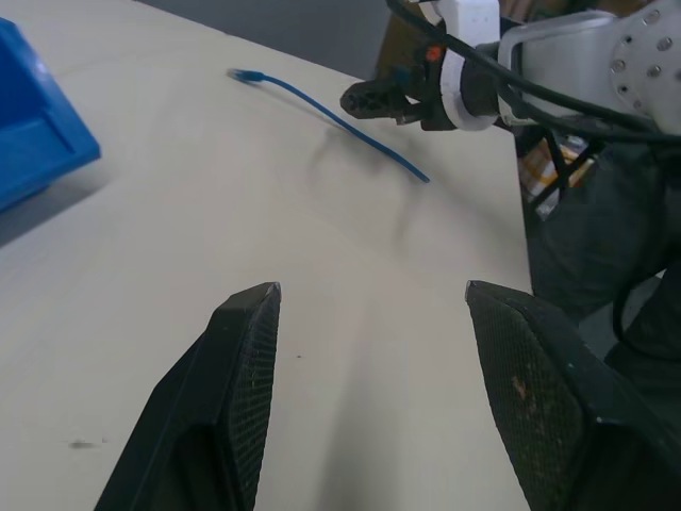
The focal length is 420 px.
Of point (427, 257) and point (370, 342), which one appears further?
point (427, 257)

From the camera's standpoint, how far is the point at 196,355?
0.225ft

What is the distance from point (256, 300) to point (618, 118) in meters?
0.225

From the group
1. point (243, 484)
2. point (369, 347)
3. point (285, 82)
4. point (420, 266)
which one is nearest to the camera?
point (243, 484)

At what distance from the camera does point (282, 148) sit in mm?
335

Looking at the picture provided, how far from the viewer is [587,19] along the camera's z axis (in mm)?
221

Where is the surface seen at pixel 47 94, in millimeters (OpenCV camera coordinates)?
(-144, -81, 204)

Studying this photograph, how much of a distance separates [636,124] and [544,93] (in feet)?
0.161

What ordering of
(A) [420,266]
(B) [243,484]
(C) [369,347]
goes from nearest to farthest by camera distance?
(B) [243,484]
(C) [369,347]
(A) [420,266]

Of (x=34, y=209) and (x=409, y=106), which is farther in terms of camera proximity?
(x=409, y=106)

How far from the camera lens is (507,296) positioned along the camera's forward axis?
8.3 cm

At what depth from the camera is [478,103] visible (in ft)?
0.908

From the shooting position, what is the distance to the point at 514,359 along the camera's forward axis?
76 mm

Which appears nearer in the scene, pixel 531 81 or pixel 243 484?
pixel 243 484

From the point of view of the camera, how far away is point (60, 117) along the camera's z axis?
20.5cm

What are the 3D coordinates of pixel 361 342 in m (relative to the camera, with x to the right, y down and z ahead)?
(0.010, 0.041, 0.202)

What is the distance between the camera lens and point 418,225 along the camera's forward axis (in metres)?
0.301

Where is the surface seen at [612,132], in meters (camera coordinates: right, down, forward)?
(0.146, -0.067, 0.221)

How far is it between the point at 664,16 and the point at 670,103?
0.134 ft

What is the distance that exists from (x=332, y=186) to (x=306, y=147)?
0.057m

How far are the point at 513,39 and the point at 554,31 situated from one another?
0.022 metres

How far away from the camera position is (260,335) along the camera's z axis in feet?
0.256

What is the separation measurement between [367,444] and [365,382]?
2.8 cm
